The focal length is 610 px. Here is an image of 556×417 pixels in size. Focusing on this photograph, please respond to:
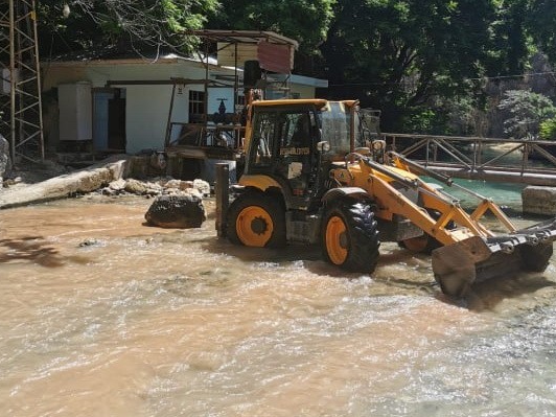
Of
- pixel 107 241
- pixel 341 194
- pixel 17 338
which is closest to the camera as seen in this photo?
pixel 17 338

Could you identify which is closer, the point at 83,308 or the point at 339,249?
the point at 83,308

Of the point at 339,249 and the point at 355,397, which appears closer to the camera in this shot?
the point at 355,397

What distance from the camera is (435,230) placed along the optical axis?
278 inches

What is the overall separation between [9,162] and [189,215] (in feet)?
19.5

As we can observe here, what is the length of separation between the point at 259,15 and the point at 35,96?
8.13 metres

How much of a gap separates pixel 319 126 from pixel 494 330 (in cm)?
350

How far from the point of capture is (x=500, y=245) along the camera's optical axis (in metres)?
6.39

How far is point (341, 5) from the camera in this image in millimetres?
25101

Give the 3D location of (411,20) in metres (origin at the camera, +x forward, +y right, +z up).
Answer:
(24.80, 5.38, 7.59)

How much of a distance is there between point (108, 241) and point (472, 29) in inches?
876

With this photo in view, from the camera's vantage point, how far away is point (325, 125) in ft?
26.5

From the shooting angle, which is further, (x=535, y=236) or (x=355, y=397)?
(x=535, y=236)

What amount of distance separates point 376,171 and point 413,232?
0.97m

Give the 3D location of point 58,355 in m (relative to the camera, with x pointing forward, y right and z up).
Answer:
(4.98, -1.79, -1.20)

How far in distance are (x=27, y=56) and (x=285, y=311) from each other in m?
14.7

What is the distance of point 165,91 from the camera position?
705 inches

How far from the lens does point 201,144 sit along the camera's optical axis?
1697 cm

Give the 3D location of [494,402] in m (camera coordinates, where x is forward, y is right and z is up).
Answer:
(4.34, 1.53, -1.37)

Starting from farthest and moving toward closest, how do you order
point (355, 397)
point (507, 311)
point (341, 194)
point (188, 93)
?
point (188, 93), point (341, 194), point (507, 311), point (355, 397)

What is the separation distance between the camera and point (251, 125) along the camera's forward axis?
8.87 m

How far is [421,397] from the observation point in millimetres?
4392

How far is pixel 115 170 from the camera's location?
50.9ft
